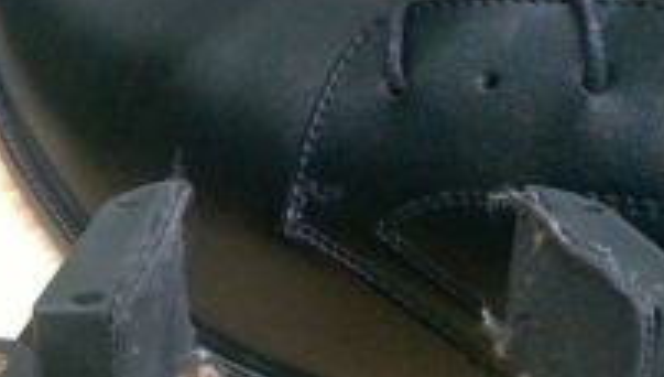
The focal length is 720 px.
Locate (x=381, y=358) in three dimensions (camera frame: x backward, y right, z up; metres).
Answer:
(-0.145, 0.010, -0.035)

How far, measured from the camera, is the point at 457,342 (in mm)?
127

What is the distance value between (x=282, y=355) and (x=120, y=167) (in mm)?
57

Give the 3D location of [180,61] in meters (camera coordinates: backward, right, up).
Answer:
(-0.157, -0.034, 0.028)

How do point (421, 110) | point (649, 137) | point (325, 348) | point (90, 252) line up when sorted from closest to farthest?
1. point (90, 252)
2. point (649, 137)
3. point (421, 110)
4. point (325, 348)

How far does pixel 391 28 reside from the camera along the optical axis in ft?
0.440

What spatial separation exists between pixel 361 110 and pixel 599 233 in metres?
0.057

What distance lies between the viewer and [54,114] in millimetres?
172

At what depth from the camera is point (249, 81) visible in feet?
0.484

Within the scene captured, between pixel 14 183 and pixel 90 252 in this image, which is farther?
pixel 14 183

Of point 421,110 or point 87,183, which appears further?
point 87,183

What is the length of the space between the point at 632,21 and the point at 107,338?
0.310 feet

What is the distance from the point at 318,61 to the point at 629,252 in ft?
0.250

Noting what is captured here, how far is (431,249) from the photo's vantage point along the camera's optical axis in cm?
12.6

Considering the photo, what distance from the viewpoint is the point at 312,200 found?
13.8 cm

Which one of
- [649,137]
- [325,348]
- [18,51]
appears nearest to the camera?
[649,137]

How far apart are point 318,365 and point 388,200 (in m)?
0.045

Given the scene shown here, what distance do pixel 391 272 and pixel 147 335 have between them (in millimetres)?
63

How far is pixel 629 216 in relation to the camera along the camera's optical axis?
9.5 centimetres

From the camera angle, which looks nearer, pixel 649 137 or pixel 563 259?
pixel 563 259

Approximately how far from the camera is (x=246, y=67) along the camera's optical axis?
0.491 ft

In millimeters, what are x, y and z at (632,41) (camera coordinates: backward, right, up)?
(-117, 47, 23)

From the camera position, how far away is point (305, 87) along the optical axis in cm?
14.2
